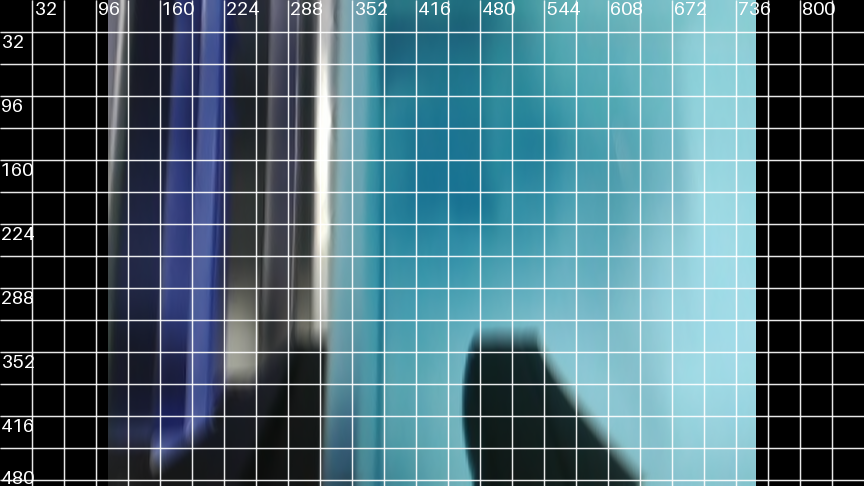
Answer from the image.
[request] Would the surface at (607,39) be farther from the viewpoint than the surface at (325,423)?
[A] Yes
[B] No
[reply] A
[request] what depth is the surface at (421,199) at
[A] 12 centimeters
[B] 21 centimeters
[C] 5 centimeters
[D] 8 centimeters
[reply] B
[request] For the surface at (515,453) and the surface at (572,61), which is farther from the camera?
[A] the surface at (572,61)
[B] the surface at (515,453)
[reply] A
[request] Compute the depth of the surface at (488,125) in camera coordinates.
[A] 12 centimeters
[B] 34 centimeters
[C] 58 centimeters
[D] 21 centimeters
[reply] D
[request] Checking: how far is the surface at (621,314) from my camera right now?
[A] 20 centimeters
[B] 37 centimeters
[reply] A
